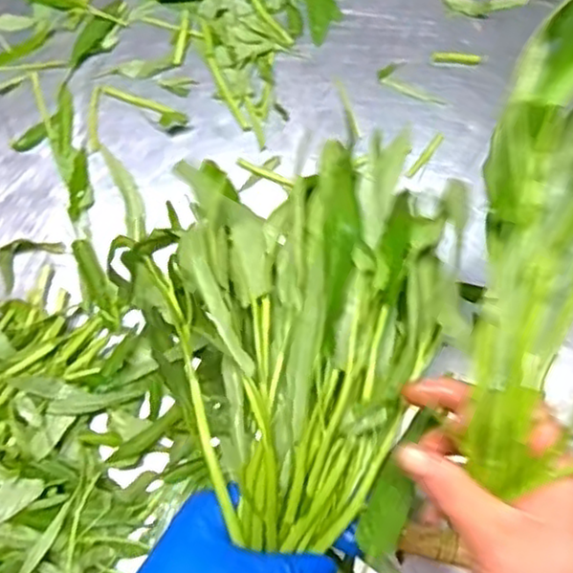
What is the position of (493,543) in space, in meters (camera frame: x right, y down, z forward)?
(0.093, 0.115, 0.309)

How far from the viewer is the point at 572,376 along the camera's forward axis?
0.601 m

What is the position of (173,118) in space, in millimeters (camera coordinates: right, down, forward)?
(-110, -166, 685)

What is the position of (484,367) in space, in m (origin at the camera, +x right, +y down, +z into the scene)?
(0.092, 0.038, 0.316)

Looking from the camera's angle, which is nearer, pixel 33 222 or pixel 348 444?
pixel 348 444

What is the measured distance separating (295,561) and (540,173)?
244mm

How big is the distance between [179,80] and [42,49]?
0.143m

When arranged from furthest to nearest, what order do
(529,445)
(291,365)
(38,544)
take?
(38,544) > (291,365) > (529,445)

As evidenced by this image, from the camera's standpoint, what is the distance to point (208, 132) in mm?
687

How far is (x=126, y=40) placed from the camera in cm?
71.2

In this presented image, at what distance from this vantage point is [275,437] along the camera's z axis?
383 mm

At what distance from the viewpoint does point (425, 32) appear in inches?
27.55

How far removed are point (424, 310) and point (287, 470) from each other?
119 millimetres

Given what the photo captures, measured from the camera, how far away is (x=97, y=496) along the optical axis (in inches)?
23.04

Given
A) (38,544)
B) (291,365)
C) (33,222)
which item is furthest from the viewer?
(33,222)

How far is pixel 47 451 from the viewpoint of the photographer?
1.970 feet

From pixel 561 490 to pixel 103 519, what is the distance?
394 millimetres

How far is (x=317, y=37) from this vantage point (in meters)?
0.703

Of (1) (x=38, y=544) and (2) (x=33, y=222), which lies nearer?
(1) (x=38, y=544)

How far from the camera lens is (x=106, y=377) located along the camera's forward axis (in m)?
0.613

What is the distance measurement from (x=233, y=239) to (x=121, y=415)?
26.5cm

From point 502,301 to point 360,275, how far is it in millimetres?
86
